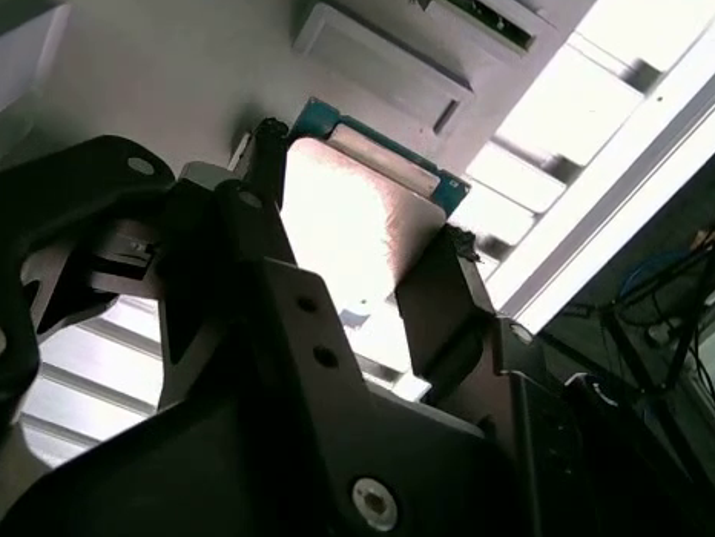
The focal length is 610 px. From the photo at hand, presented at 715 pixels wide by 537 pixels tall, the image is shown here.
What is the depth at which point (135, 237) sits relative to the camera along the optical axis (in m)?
0.104

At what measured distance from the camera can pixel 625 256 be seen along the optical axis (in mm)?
1265

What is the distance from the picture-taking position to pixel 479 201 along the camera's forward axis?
0.767 ft

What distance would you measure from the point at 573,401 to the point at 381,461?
5.4 cm

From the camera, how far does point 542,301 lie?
10.27 inches

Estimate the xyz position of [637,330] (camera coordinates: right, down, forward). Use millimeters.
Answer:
(591, 131, 1340)

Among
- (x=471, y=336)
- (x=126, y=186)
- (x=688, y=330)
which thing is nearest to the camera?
(x=126, y=186)

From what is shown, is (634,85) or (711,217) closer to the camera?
(634,85)

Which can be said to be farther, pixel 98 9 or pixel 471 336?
pixel 98 9

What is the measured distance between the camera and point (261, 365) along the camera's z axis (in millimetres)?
78

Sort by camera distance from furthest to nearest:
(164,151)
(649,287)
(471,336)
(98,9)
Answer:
(649,287)
(164,151)
(98,9)
(471,336)

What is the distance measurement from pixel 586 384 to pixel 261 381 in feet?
0.210

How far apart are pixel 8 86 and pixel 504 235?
0.593 feet

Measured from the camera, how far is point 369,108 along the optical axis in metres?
0.189

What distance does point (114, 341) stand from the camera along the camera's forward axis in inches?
10.60

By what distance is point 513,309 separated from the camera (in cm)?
26.4

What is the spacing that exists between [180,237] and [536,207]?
0.537 feet

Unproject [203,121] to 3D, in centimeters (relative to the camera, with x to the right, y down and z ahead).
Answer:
(-5.3, -5.0, 20.4)

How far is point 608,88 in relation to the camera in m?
0.209

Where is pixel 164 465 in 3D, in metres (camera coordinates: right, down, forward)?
(-0.021, 0.021, 0.064)

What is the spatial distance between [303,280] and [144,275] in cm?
3.7

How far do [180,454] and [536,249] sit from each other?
0.670ft

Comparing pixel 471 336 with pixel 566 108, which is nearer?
pixel 471 336
